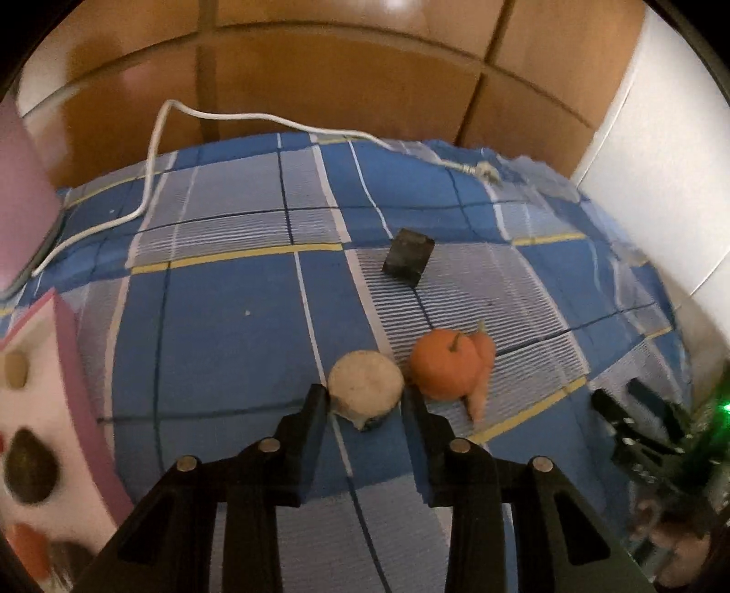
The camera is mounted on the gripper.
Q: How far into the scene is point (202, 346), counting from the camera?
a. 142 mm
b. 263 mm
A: a
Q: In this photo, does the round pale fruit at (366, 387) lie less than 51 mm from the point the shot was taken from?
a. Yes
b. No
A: b
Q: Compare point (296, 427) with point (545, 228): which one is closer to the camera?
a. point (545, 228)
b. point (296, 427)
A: b
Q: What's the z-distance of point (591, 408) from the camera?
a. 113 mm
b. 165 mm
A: b
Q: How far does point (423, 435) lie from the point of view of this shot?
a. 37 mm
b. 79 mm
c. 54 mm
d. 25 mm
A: b
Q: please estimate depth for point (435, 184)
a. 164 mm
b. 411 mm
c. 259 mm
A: c
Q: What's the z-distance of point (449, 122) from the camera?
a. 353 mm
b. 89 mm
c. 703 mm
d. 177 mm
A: a
